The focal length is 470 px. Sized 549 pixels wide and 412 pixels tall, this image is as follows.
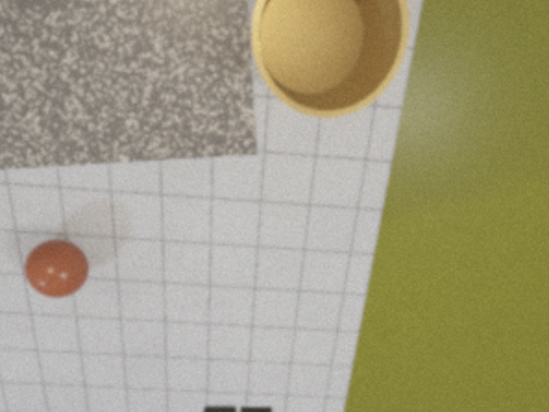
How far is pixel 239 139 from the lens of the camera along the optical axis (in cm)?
30.8

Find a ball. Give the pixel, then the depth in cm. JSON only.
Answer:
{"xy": [56, 268], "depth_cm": 29.2}

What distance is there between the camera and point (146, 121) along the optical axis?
0.303 metres

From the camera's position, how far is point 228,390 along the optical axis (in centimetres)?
36.9

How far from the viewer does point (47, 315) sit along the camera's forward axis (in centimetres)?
34.3

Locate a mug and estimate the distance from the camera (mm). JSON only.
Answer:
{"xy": [322, 17], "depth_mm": 285}

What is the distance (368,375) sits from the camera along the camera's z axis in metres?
1.232
